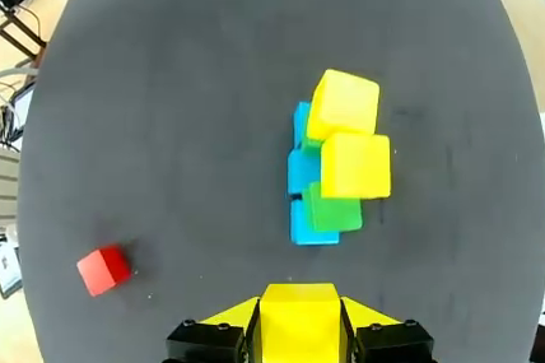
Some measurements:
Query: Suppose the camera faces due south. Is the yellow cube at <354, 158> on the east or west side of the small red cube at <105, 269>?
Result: west
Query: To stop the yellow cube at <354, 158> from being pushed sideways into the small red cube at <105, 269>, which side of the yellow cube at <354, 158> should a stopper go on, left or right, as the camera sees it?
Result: left
